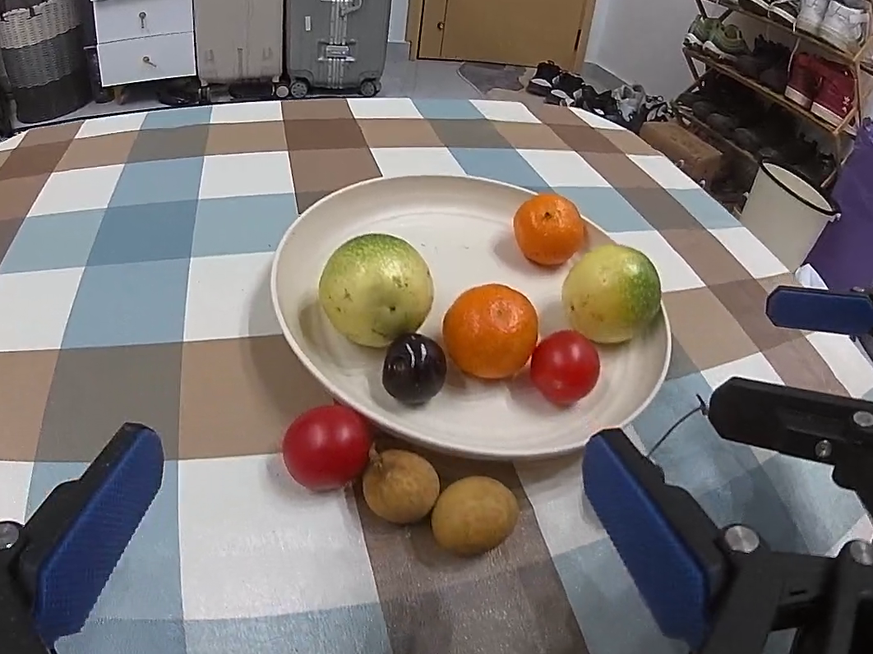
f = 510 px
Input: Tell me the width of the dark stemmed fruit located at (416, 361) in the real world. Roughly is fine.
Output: Probably around 3 cm.
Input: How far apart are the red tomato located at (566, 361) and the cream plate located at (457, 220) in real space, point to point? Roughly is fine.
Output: Approximately 17 cm.
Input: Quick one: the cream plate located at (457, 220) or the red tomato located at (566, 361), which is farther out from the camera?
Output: The cream plate is further.
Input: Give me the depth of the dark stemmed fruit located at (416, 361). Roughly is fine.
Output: Around 24 cm.
